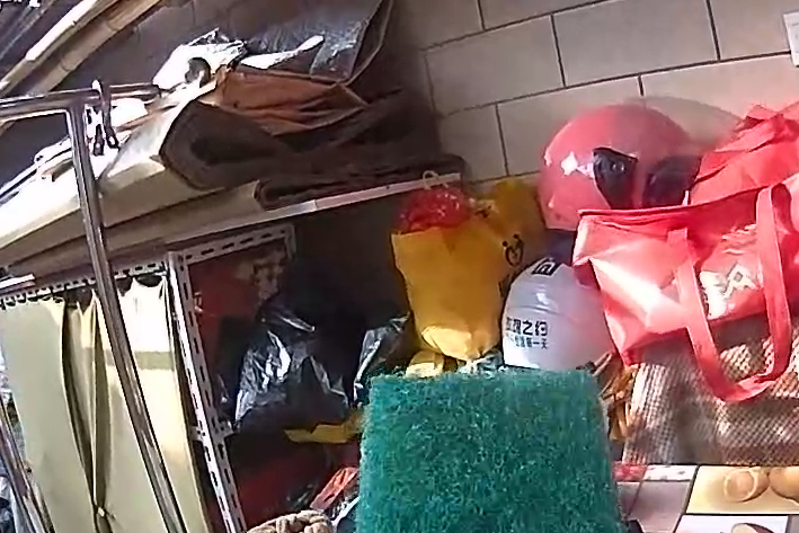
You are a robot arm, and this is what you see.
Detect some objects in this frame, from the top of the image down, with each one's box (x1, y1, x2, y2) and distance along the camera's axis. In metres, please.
- pink helmet: [538, 104, 700, 231]; 0.890 m
- yellow plastic bag: [391, 180, 544, 362]; 1.042 m
- red plastic bag: [394, 186, 473, 233]; 1.019 m
- white helmet: [503, 256, 614, 370]; 0.997 m
- black plastic bag: [232, 292, 362, 433]; 1.126 m
- black plastic bag: [352, 314, 417, 407]; 1.127 m

